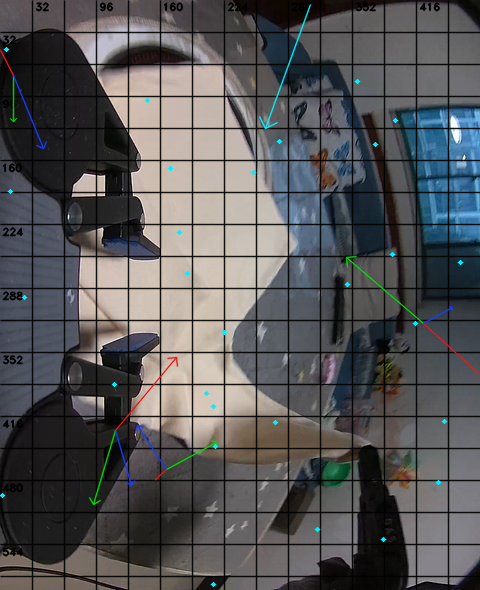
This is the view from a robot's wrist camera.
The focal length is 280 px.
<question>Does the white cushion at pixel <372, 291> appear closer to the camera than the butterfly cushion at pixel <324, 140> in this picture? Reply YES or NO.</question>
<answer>NO</answer>
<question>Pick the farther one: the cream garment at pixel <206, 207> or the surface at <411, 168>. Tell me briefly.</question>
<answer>It's the surface at <411, 168>.</answer>
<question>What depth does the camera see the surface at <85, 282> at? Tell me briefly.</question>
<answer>The surface at <85, 282> sits about 155 millimeters away.</answer>
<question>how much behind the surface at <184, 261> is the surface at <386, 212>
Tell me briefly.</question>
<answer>Around 1599 millimeters, I think.</answer>
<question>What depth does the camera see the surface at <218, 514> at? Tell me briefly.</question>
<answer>It's 262 millimeters away.</answer>
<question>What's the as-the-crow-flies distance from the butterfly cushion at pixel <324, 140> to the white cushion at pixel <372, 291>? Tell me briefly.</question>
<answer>Roughly 1135 millimeters in a straight line.</answer>
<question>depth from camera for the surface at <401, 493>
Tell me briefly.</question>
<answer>That's 1116 millimeters.</answer>
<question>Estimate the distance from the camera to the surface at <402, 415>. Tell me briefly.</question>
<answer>About 1638 millimeters from the camera.</answer>
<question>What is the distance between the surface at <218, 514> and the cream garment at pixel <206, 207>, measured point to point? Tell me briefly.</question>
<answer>Looks like 358 millimeters.</answer>
